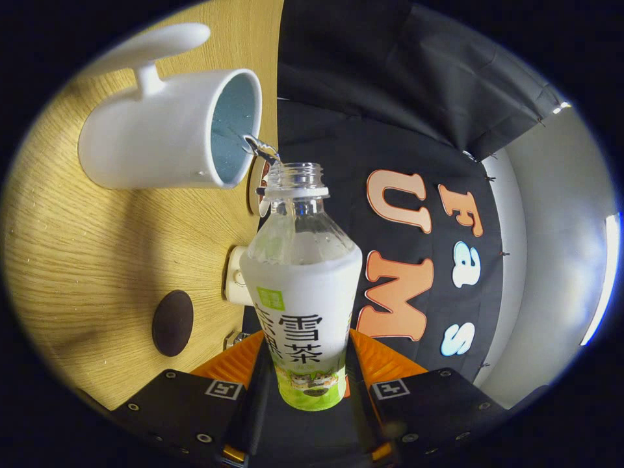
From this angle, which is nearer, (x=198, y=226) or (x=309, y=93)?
(x=198, y=226)

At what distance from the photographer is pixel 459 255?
31.02 inches

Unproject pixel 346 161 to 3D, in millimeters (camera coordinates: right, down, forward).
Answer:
(138, -338, 813)

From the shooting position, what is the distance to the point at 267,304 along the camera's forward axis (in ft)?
0.282

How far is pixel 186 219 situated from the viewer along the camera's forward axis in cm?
24.5

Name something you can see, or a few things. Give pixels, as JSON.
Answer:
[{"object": "round wooden disc", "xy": [256, 189]}, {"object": "clear plastic bottle", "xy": [304, 279]}, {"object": "thin clear stream", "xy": [260, 148]}, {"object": "white mug", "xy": [168, 133]}, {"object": "small dark round coaster", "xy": [173, 322]}, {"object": "wooden table", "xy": [103, 260]}]

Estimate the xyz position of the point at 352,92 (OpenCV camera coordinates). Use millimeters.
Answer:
(178, -709, 719)

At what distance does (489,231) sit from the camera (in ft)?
2.953

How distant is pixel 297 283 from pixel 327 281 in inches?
0.46

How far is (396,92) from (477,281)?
3.516 feet

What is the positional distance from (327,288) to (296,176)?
5.4 centimetres

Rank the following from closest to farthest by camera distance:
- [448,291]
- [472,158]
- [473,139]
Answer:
1. [448,291]
2. [473,139]
3. [472,158]

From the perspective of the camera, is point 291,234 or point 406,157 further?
point 406,157

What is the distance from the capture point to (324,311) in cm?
8.5

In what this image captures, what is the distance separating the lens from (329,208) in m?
0.741

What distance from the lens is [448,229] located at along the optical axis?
813mm

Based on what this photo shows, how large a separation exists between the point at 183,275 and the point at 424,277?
0.772 m

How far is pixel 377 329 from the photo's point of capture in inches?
24.58
